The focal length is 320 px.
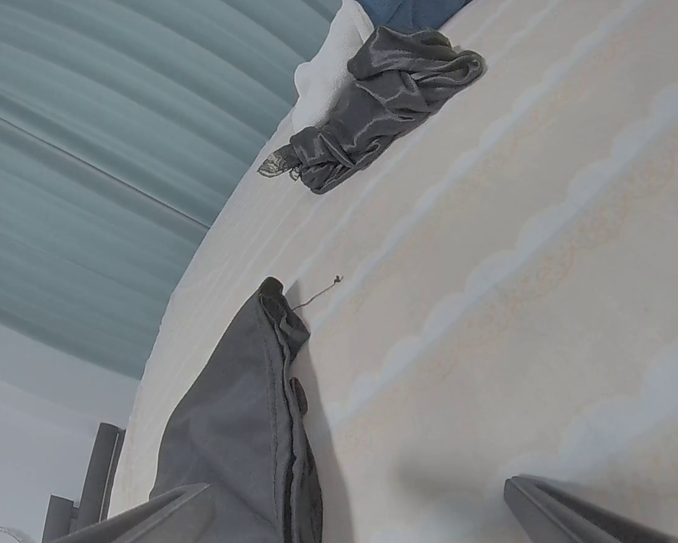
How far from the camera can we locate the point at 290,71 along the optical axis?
4.519ft

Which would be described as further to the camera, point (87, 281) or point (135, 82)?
point (87, 281)

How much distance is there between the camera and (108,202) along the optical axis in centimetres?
156.0

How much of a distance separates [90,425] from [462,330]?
2902mm

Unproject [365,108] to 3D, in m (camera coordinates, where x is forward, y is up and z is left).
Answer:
(0.268, 0.142, -0.022)

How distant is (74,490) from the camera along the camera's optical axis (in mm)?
1601

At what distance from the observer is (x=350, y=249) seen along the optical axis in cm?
23.9

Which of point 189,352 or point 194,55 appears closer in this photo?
point 189,352

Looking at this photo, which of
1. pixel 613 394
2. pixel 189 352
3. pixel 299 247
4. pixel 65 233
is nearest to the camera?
pixel 613 394

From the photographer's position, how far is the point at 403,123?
0.26 metres

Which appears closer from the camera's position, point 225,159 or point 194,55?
point 194,55

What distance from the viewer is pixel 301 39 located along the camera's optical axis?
51.64 inches

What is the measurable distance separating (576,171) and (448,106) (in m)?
0.14

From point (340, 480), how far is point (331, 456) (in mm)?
15

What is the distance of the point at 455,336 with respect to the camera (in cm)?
12.7

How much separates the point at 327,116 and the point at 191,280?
87.1 cm

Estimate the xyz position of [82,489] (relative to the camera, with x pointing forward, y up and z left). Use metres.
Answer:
(1.641, -1.517, 1.969)

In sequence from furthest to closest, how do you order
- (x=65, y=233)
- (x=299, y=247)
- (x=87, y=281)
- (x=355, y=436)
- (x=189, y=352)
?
(x=87, y=281) > (x=65, y=233) > (x=189, y=352) > (x=299, y=247) > (x=355, y=436)

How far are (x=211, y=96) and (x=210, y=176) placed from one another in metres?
0.41

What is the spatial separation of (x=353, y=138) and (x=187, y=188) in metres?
1.60

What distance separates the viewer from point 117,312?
1.95 metres

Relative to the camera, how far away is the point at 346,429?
0.15 meters

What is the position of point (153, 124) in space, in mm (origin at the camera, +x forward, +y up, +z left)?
(1404, 742, 897)
